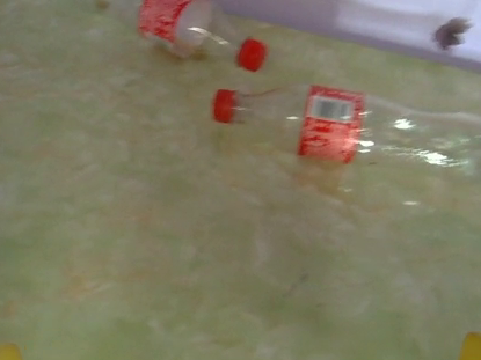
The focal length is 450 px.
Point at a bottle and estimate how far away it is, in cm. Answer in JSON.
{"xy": [310, 119], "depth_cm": 36.8}
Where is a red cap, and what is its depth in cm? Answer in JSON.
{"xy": [253, 52], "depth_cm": 43.0}
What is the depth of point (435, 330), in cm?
32.8
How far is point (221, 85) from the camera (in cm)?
46.3
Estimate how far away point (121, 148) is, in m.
0.412
